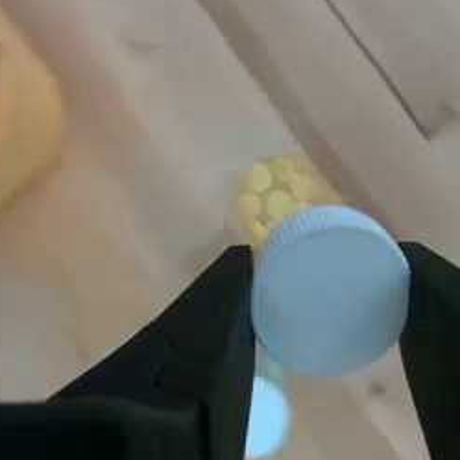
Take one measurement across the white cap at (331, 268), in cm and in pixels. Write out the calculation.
Real size: about 2.8 cm
Opposite edges: (324, 373), (336, 206)
Size in pixels = sqrt((336 - 324)^2 + (373 - 206)^2) = 167 px
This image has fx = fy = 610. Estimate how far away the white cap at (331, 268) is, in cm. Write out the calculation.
Distance = focal length * real size / size in pixels = 610 * 2.8 / 167 = 10.2 cm
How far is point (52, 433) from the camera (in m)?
0.04
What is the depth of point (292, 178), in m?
0.15
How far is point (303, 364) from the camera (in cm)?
9.9
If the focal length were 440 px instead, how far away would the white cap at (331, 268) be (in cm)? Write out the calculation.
Distance = focal length * real size / size in pixels = 440 * 2.8 / 167 = 7.4 cm
